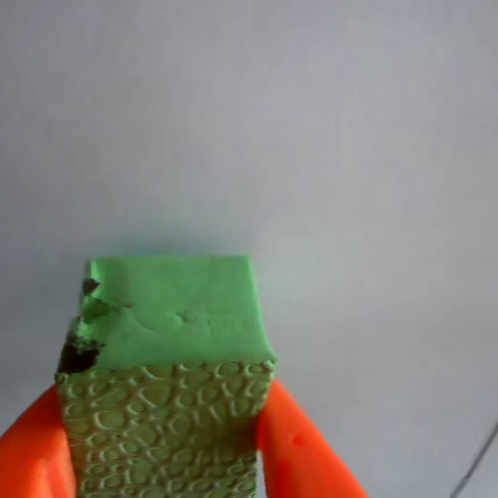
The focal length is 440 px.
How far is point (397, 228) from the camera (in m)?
0.115
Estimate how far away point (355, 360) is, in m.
0.135
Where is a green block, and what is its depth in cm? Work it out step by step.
Location: (164, 377)
Endpoints: (57, 377), (271, 377)
Size in pixels = 271 − 57 = 214 px
Physical size ≈ 3.7 cm
Distance = focal length × physical size / size in pixels = 440 × 3.7 / 214 = 7.6 cm
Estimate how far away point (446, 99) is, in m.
0.101
